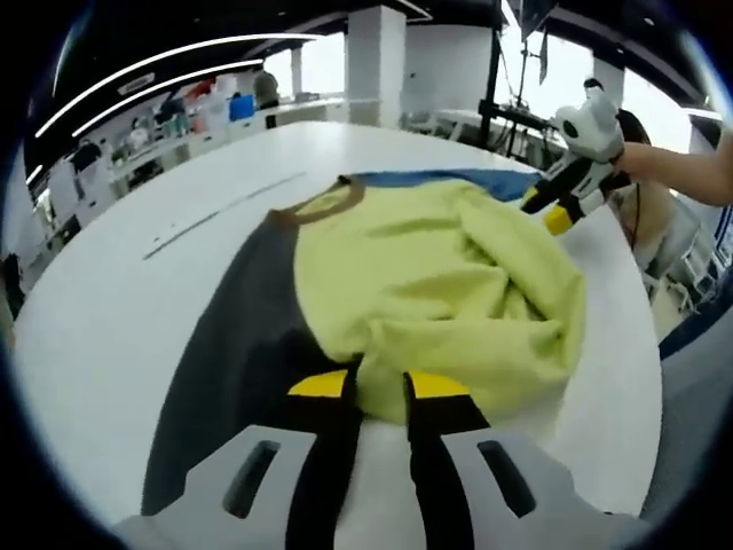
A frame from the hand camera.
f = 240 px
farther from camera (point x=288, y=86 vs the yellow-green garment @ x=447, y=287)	Point x=288, y=86.
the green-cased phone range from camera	Not in frame.
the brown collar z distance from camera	27.0 centimeters.
